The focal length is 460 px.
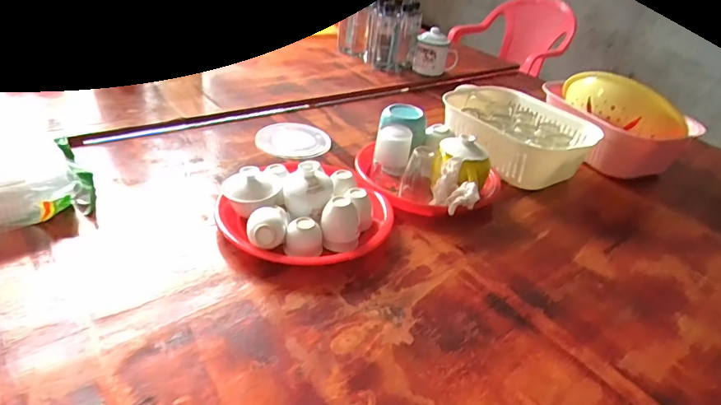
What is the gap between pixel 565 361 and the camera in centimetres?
53.0

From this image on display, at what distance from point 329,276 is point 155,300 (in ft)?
0.696

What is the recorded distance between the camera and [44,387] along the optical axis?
1.434ft

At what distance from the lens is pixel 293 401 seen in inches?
18.01

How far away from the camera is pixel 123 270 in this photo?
59.8cm

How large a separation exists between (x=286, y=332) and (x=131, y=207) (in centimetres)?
35.6

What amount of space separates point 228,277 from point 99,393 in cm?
19.0

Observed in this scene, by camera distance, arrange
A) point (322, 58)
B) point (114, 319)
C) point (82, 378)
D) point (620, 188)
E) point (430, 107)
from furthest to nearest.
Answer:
point (322, 58), point (430, 107), point (620, 188), point (114, 319), point (82, 378)

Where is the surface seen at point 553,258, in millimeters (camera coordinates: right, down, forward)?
(285, 82, 682)

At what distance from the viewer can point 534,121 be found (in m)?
0.977

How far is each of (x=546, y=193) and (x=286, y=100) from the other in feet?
1.980

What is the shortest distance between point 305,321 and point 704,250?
657mm

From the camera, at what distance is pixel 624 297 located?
2.036ft

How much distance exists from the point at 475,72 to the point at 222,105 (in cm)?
74.9

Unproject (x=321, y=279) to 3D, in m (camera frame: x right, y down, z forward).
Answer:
(-0.051, 0.100, 0.601)

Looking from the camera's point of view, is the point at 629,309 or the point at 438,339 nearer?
the point at 438,339

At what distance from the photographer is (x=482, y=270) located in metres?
0.646

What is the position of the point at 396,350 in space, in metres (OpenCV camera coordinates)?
(0.040, 0.166, 0.520)

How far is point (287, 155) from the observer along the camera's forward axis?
34.15 inches

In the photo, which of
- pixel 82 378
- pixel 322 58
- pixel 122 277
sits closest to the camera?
pixel 82 378

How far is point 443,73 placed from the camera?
133.3 centimetres

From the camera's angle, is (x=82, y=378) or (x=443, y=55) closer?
(x=82, y=378)

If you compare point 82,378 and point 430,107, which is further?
point 430,107
